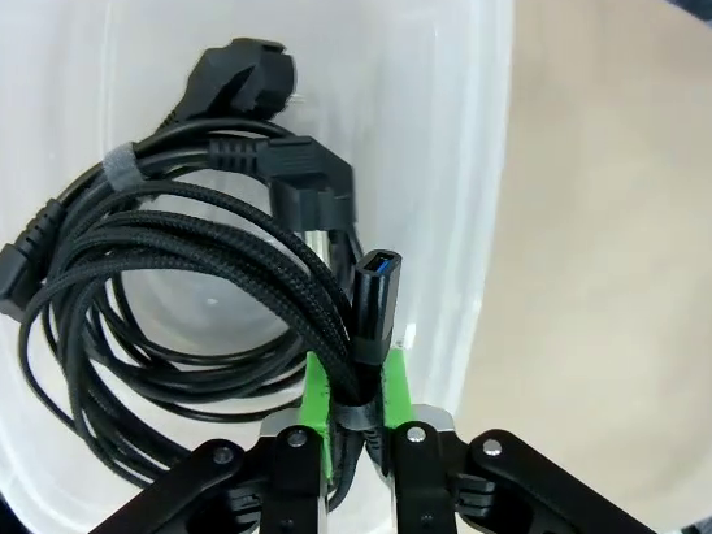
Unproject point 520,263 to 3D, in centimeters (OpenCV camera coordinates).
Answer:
(10.7, -0.2, 29.4)

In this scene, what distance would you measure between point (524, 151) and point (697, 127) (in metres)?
0.160

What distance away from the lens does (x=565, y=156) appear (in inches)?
10.73

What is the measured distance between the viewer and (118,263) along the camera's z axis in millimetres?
124

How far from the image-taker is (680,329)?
1.129 feet

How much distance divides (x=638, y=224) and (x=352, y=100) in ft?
0.731

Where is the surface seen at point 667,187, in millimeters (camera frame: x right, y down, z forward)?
(230, -58, 292)

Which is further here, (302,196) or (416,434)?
(302,196)

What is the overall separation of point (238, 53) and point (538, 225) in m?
0.208

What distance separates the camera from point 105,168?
163mm

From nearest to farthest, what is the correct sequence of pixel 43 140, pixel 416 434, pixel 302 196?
pixel 416 434 → pixel 302 196 → pixel 43 140

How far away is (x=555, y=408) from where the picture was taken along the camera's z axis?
347 millimetres

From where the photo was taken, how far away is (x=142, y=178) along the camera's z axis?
167mm

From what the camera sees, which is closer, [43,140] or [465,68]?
[465,68]

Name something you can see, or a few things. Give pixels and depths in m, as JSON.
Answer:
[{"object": "bin", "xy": [495, 135], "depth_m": 0.145}]

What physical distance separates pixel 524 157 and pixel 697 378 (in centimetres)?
31.4

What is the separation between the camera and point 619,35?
0.248 meters

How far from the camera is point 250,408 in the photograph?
279 mm
